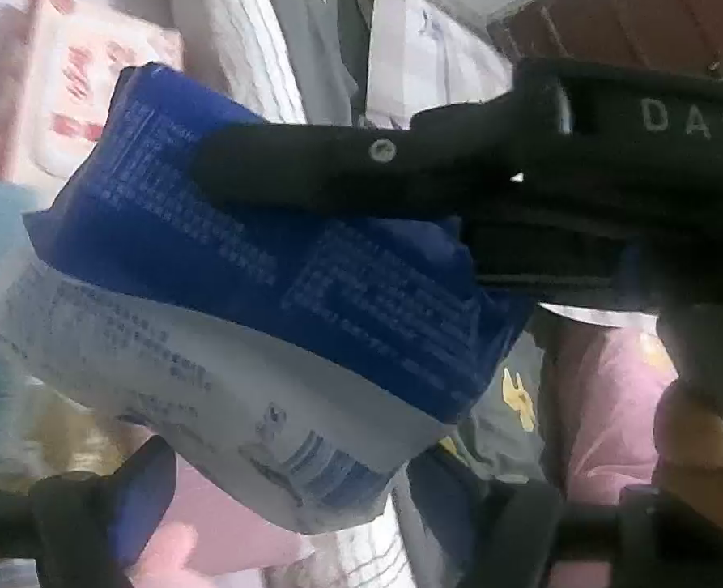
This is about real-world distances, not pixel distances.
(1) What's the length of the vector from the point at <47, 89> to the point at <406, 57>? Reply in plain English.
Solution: Around 32.8 cm.
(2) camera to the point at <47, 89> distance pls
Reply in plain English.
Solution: Maybe 27.4 cm.
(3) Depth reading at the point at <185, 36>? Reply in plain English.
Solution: Roughly 38.8 cm.
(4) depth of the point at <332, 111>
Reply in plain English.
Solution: Approximately 41.0 cm.
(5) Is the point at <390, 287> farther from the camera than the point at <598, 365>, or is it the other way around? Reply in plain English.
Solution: The point at <598, 365>, by depth.
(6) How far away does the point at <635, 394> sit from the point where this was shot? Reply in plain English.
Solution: About 61.4 cm from the camera.
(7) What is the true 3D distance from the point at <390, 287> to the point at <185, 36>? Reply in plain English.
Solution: I'd say 35.2 cm.
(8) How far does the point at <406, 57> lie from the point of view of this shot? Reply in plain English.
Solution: The camera is 50.9 cm from the point at <406, 57>.
